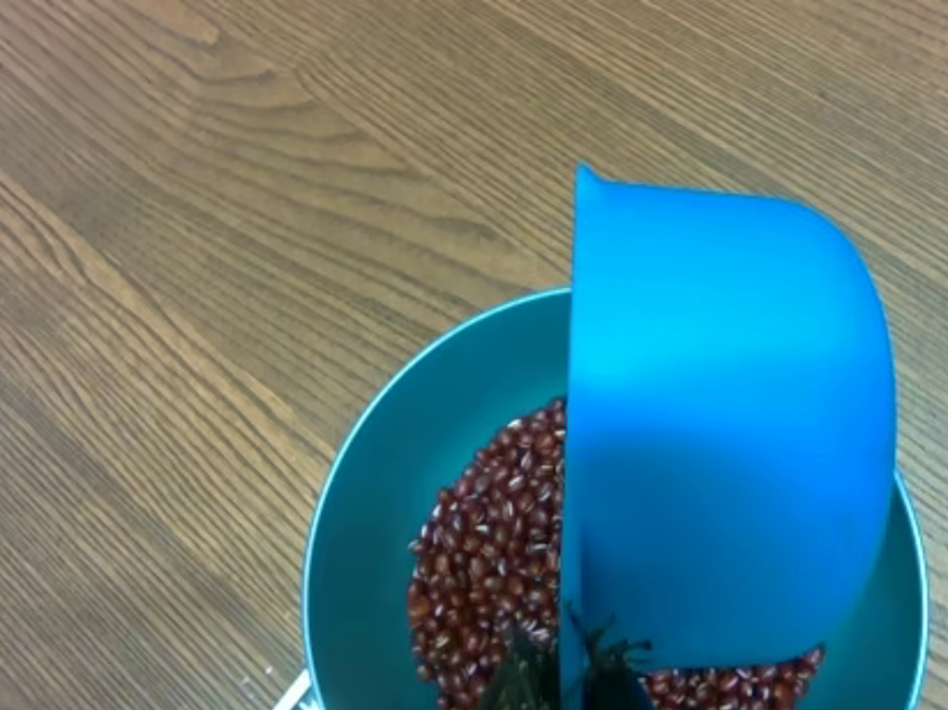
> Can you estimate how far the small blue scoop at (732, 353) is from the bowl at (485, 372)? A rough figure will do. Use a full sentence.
Between the bowl at (485, 372) and the small blue scoop at (732, 353), the distance is 15 centimetres.
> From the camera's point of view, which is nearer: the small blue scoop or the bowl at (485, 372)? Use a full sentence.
Of the small blue scoop and the bowl at (485, 372), the shallower in depth is the small blue scoop.
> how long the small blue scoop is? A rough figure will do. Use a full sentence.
The longest measurement of the small blue scoop is around 7 centimetres.
